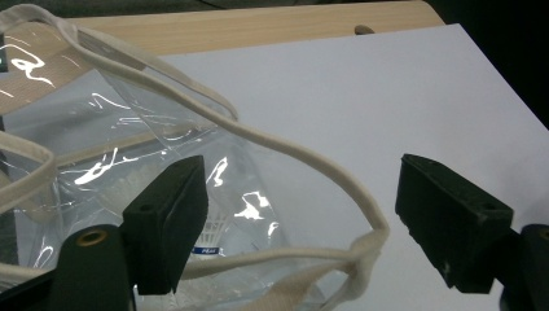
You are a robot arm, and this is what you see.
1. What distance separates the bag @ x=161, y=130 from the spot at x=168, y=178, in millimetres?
Straight line: 254 millimetres.
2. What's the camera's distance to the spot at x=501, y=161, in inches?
The camera is 18.2 inches from the spot at x=501, y=161.
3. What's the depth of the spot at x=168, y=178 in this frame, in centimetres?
Maybe 8.2 centimetres.
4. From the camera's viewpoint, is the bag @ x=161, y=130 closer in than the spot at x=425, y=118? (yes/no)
Yes
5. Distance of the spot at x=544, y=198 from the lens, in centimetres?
It's 45.1 centimetres away.
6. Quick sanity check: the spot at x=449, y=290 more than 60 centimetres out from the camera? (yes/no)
No
